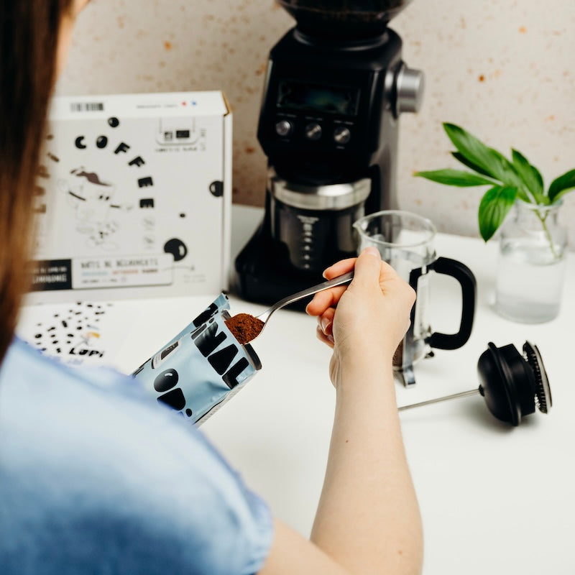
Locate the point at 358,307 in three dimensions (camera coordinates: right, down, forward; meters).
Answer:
(0.07, 0.02, 0.78)

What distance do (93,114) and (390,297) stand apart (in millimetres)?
489

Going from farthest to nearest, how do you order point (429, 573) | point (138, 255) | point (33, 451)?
point (138, 255)
point (429, 573)
point (33, 451)

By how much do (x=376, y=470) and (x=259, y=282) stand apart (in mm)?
528

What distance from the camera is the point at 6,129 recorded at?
411 mm

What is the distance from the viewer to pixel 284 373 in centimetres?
100

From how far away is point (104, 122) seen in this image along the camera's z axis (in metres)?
1.02

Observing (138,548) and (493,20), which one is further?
(493,20)

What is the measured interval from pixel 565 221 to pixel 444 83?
12.4 inches

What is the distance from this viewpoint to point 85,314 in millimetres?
1104

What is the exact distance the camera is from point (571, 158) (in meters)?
1.26

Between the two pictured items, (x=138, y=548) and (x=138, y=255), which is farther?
(x=138, y=255)

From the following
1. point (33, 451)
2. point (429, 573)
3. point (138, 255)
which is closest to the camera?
point (33, 451)

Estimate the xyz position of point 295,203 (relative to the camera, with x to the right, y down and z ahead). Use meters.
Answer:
(0.01, -0.12, 1.08)

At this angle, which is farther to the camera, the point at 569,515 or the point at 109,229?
the point at 109,229

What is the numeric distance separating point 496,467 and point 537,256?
372 mm

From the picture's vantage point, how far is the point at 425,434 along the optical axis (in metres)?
0.89

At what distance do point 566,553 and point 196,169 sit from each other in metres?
0.66

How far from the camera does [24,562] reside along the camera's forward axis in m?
0.44

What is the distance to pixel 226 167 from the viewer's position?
41.9 inches

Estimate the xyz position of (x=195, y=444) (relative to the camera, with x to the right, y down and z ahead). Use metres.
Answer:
(-0.05, 0.09, 0.46)

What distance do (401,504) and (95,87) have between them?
1.09 metres

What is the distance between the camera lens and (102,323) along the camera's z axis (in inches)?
42.9
